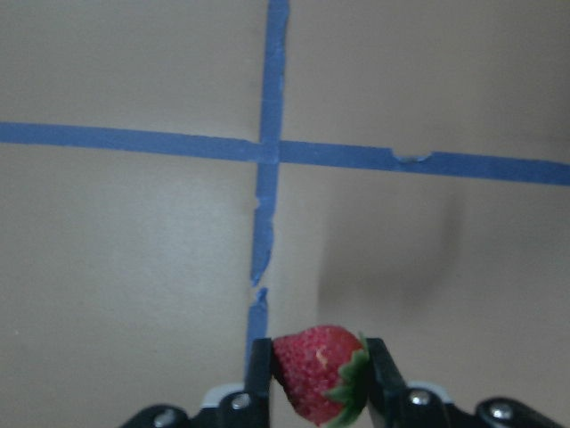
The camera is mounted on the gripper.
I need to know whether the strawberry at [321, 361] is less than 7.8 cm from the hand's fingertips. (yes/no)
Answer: Yes.
